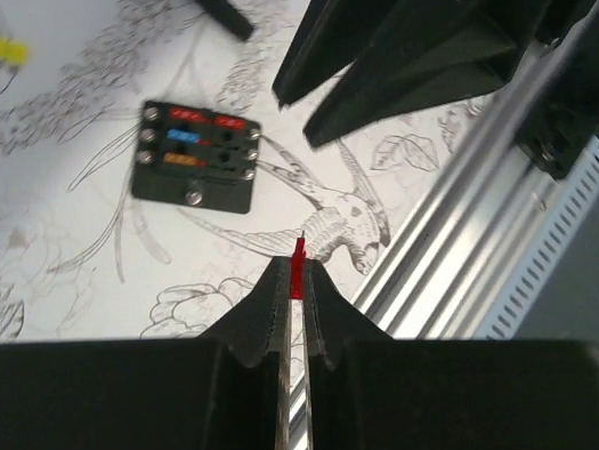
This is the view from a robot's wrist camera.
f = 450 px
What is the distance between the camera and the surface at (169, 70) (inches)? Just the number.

12.5

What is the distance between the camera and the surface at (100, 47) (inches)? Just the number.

11.9

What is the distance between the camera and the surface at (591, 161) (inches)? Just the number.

17.5

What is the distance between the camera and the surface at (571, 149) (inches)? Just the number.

16.6

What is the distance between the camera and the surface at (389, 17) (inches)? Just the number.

5.3

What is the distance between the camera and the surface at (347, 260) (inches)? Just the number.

14.6

